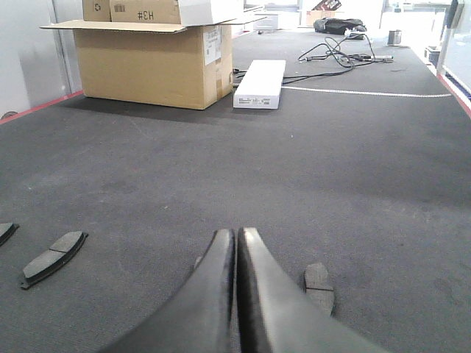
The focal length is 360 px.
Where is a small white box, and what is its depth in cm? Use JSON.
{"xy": [259, 90], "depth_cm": 114.6}
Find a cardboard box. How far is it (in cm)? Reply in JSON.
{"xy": [129, 62], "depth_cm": 113.4}
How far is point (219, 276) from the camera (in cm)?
9.3
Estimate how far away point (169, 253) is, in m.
0.52
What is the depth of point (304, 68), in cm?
167.6
